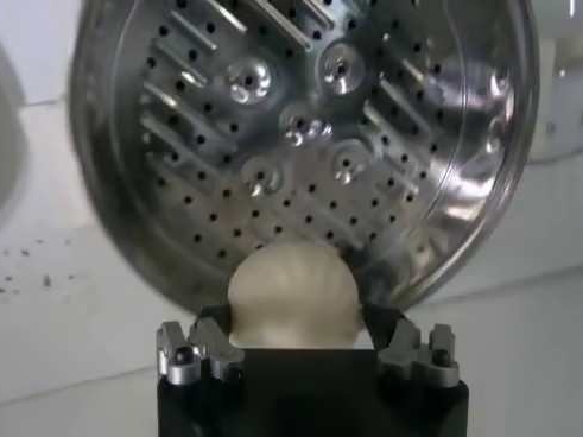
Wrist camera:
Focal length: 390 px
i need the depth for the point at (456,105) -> about 32.8 cm
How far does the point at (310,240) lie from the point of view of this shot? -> about 34.3 cm
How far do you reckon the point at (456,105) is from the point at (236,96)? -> about 18.3 cm
